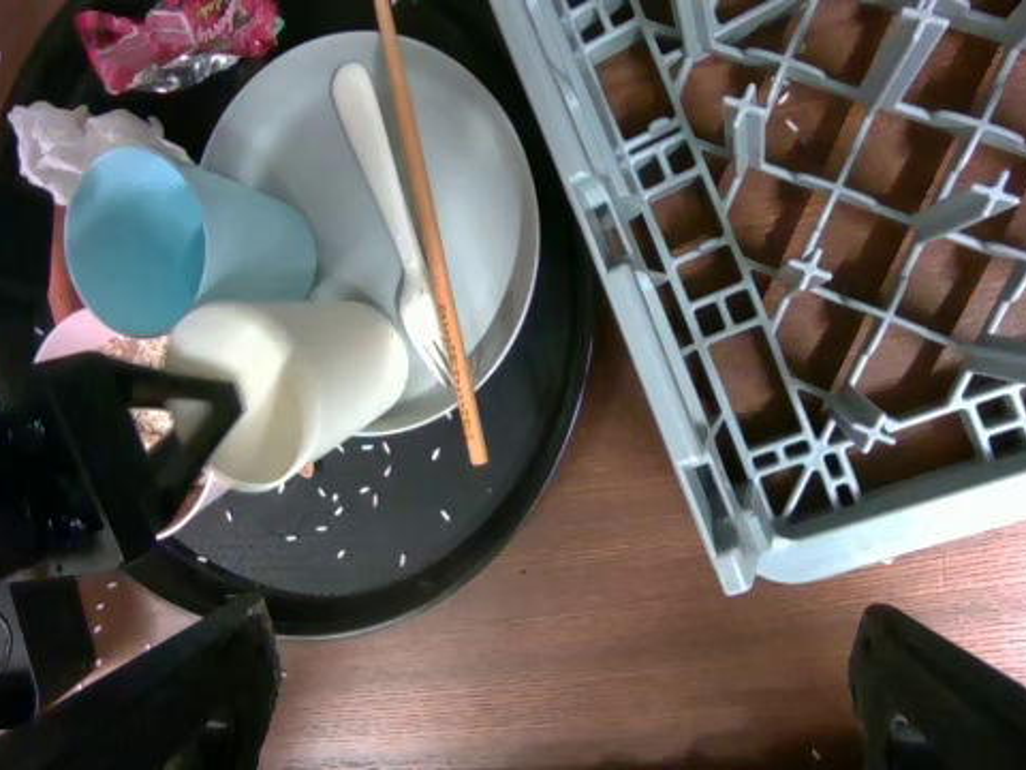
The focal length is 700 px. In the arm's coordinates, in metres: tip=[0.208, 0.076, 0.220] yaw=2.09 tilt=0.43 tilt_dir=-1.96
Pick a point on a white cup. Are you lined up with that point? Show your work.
White cup: at (311, 356)
Where the gripper would land: (664, 457)
Gap right in the image: about -0.144 m
Gap up in the image: about 0.027 m
Image right, in the arm's axes = (cos(yaw), sin(yaw)) = (cos(2.09), sin(2.09)) = (-0.496, 0.868)
Image up, in the arm's axes = (-sin(yaw), cos(yaw)) = (-0.868, -0.496)
Move = gap right * image right + gap up * image up = -0.144 * (-0.496, 0.868) + 0.027 * (-0.868, -0.496) = (0.048, -0.138) m
New position = tip + move = (0.208, 0.076) + (0.048, -0.138) = (0.256, -0.062) m
Length of the move = sqrt(0.048^2 + (-0.138)^2) = 0.146 m
Lined up (within 0.02 m)? 0.146 >= 0.02, so no
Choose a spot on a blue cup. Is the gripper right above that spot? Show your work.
Blue cup: at (182, 238)
Where the gripper would land: (664, 457)
Gap right in the image: about -0.208 m
Gap up in the image: about 0.075 m
Image right, in the arm's axes = (cos(yaw), sin(yaw)) = (cos(2.09), sin(2.09)) = (-0.496, 0.868)
Image up, in the arm's axes = (-sin(yaw), cos(yaw)) = (-0.868, -0.496)
Move = gap right * image right + gap up * image up = -0.208 * (-0.496, 0.868) + 0.075 * (-0.868, -0.496) = (0.038, -0.218) m
New position = tip + move = (0.208, 0.076) + (0.038, -0.218) = (0.246, -0.142) m
Length of the move = sqrt(0.038^2 + (-0.218)^2) = 0.221 m
Lined up (within 0.02 m)? 0.221 >= 0.02, so no
